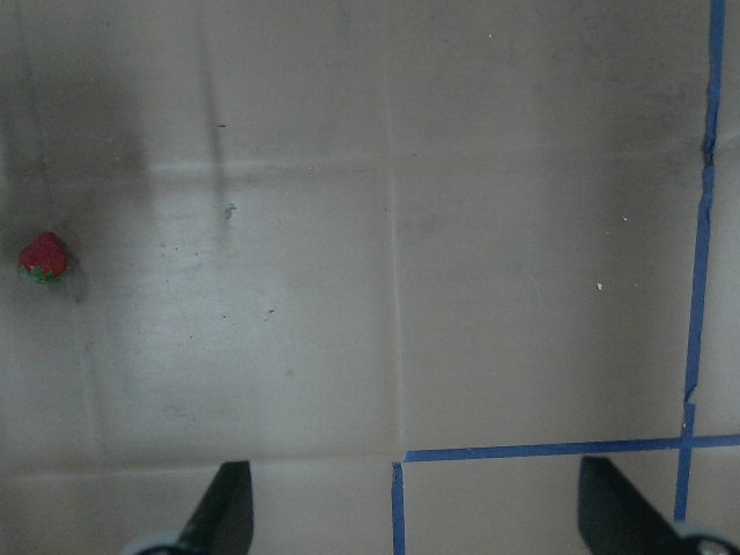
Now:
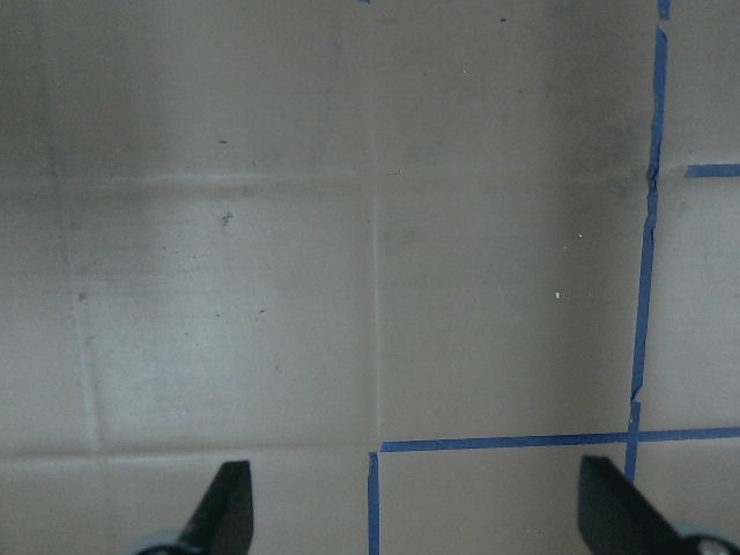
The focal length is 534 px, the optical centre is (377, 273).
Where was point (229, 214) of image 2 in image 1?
[232, 206]
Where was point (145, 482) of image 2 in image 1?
[153, 496]
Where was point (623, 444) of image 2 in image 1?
[676, 450]
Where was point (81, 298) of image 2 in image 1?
[78, 302]
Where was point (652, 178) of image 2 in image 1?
[708, 151]
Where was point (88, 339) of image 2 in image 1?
[86, 345]
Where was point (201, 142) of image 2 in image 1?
[199, 127]
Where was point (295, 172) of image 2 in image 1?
[303, 157]
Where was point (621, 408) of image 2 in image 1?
[673, 411]
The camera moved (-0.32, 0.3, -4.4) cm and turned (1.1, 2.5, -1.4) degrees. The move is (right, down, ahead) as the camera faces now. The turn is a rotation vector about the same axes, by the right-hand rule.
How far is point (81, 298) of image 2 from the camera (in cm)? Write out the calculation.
Same point in image 1: (78, 302)
Lens distortion: small
With the camera's turn undone = (78, 302) rotated by (-1.1, -2.5, 1.4) degrees = (45, 305)
Shift in x = 45 − 81 = -36 px
Pixels from centre = 45 − 377 = -332 px
Depth = (focal length × move right − pixels from centre × move ahead) / shift = (534 × (-0.32) − (-332) × (-4.4)) / (-36) = (-170.88 − 1460.8) / (-36) = -1631.68 / (-36) = 45.3 cm
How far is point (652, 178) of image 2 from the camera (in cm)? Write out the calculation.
Same point in image 1: (708, 151)
Lens distortion: small
With the camera's turn undone = (708, 151) rotated by (-1.1, -2.5, 1.4) degrees = (678, 172)
Shift in x = 678 − 652 = 26 px
Pixels from centre = 678 − 377 = 301 px
Depth = (focal length × move right − pixels from centre × move ahead) / shift = (534 × (-0.32) − 301 × (-4.4)) / 26 = (-170.88 − (-1324.4)) / 26 = 1153.52 / 26 = 44.4 cm
